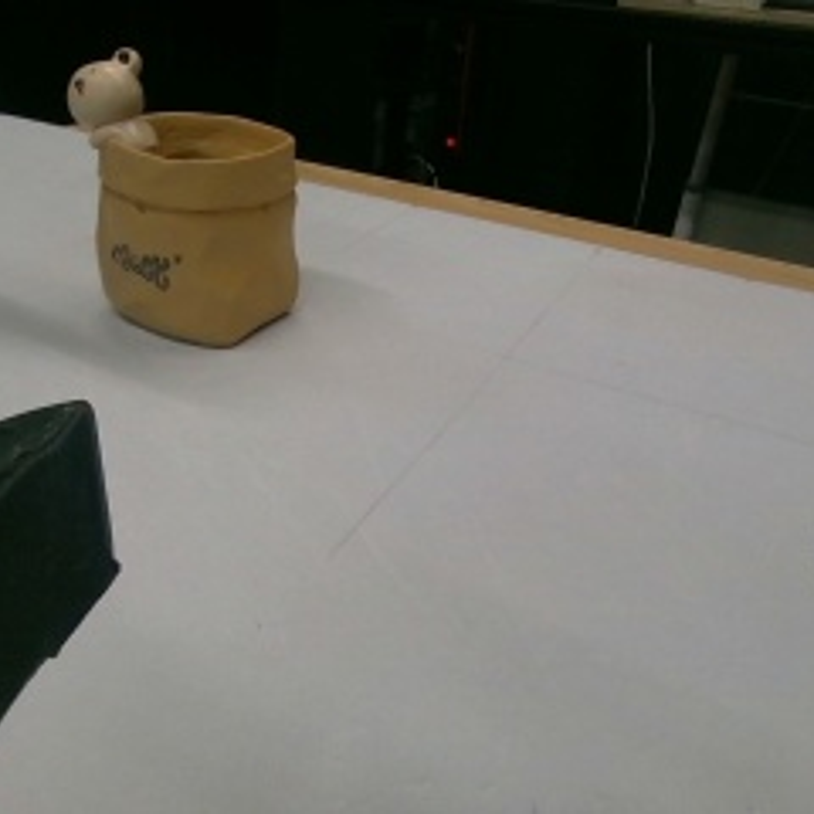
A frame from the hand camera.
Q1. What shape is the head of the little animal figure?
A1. The little animal figure's head is round.

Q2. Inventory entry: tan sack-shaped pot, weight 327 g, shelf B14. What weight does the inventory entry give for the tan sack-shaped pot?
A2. The inventory entry gives a weight of 327 g.

Q3. Quick check: the tan sack-shaped pot at (x=195, y=225) wider than 0.2 metres? Reply YES or NO.
A3. NO

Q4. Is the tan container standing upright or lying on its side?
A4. The tan container is standing upright.

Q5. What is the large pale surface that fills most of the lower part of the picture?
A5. It is a white tabletop.

